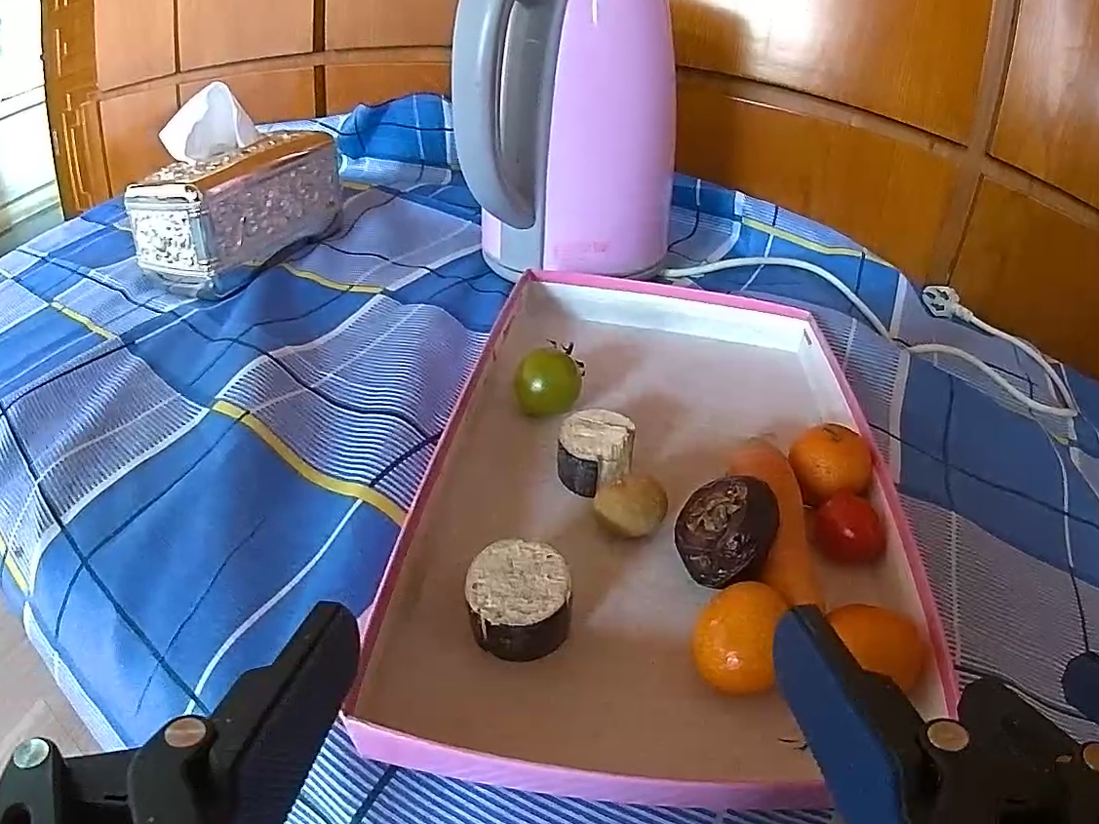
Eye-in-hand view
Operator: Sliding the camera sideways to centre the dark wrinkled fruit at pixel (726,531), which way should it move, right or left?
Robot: Right
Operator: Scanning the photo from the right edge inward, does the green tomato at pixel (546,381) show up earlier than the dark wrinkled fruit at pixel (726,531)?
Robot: No
